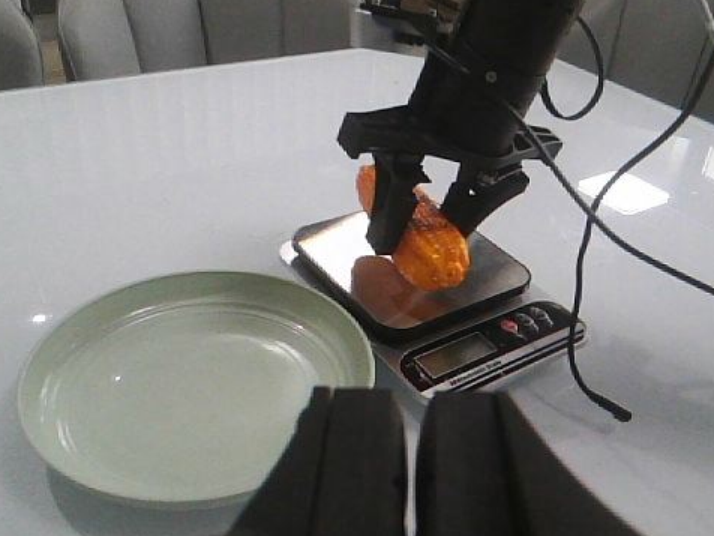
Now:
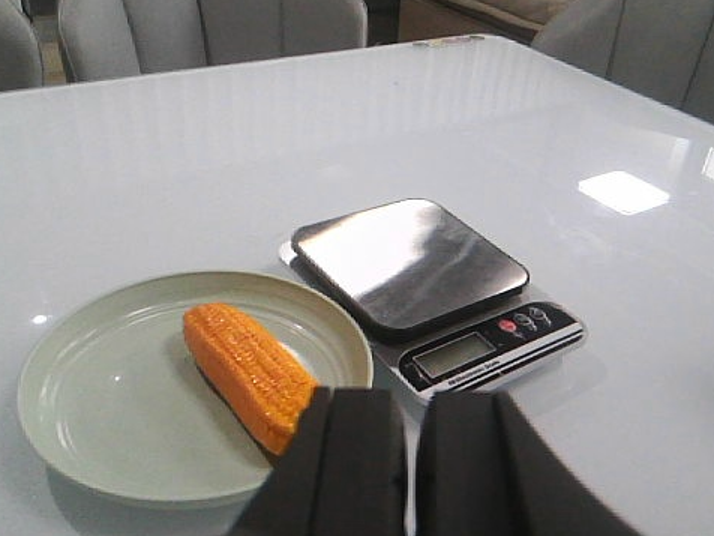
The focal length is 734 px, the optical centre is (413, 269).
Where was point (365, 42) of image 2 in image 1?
[365, 41]
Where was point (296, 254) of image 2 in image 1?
[297, 253]
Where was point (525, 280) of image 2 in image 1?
[527, 279]
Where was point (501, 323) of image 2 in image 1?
[503, 323]
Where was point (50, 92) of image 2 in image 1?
[49, 91]
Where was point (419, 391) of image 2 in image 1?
[420, 391]
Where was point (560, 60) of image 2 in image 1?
[560, 60]
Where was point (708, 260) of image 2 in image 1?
[709, 260]
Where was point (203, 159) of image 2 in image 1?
[203, 159]
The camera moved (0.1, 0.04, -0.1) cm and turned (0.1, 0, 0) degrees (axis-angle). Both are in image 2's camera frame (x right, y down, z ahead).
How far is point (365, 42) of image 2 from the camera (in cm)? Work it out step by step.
Match in image 1: (365, 41)
Lens distortion: small
With the camera's turn undone = (365, 41) rotated by (-0.1, 0, 0) degrees = (365, 42)
Parallax in x = 365 - 365 = 0 px, too small to triangulate
Depth ≈ 124.3 cm
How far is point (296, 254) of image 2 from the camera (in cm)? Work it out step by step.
Match in image 1: (297, 253)
Lens distortion: small
With the camera's turn undone = (297, 253) rotated by (-0.1, 0, 0) degrees = (297, 254)
Parallax in x = 297 - 296 = 1 px, too small to triangulate
Depth ≈ 55.2 cm
